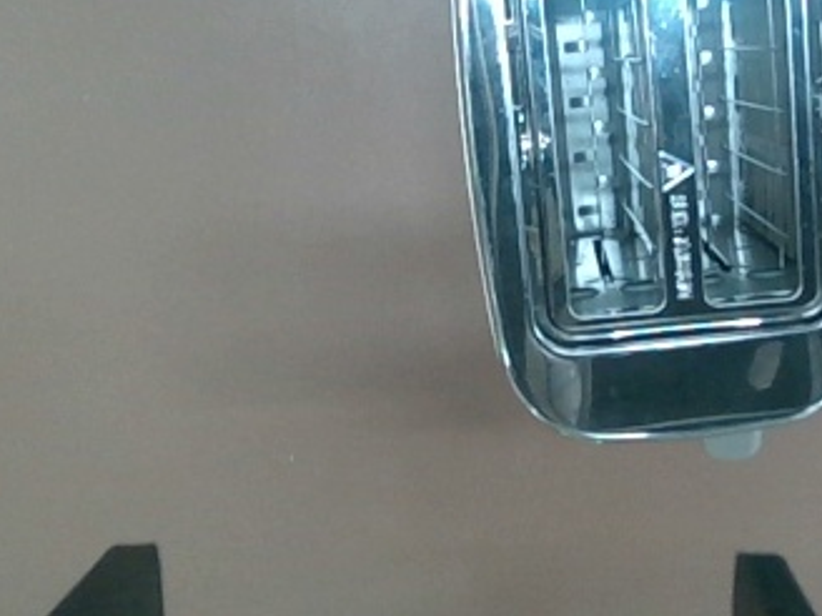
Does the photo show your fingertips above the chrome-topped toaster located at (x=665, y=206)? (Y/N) N.
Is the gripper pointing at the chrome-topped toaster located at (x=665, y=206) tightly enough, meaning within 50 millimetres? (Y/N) N.
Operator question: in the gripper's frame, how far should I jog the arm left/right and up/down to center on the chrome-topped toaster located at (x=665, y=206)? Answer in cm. In the gripper frame, pointing the fingers straight at the chrome-topped toaster located at (x=665, y=206) calls for a shift of 6.7 centimetres to the right and 4.2 centimetres up.
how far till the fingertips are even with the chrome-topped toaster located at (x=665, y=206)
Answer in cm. Moving straight along its axis, the tool tip reaches the level of the chrome-topped toaster located at (x=665, y=206) after 20.6 centimetres.
